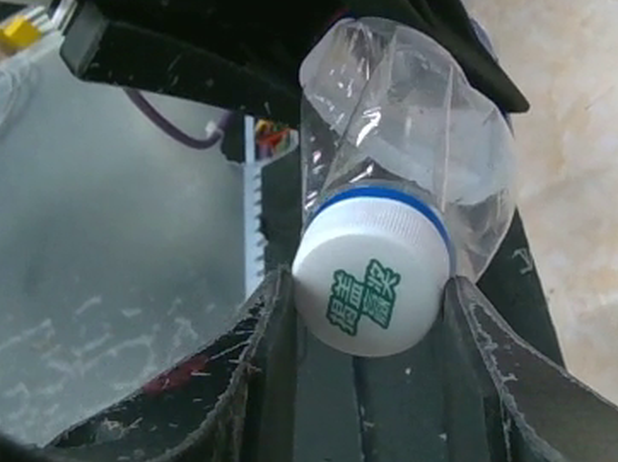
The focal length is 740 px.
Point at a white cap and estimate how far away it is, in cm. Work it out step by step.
Pixel: (373, 254)
Endpoints: (300, 247), (441, 294)
Apparent size = √((441 − 300)² + (294 − 247)²) = 149 px
True size ≈ 2.8 cm
Depth = focal length × true size / apparent size = 740 × 2.8 / 149 = 13.9 cm
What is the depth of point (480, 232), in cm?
18.3
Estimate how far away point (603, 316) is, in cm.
32.8
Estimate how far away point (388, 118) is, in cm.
17.5
